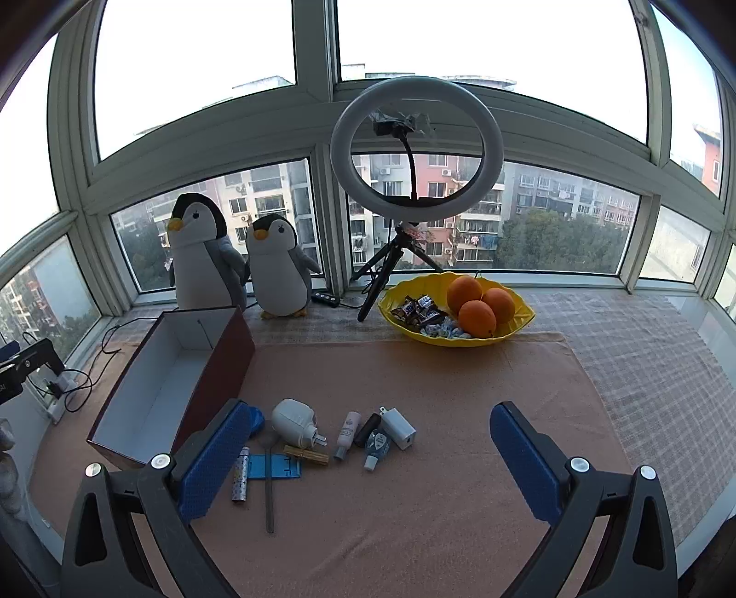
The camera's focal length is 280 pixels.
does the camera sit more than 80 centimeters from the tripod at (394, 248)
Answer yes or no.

no

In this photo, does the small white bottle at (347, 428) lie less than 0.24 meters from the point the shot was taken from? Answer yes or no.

no

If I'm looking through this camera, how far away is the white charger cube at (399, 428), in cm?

34.4 centimeters

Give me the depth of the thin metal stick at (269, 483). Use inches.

12.3 inches

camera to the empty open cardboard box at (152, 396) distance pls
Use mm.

407 millimeters

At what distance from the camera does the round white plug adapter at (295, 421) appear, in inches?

13.4 inches

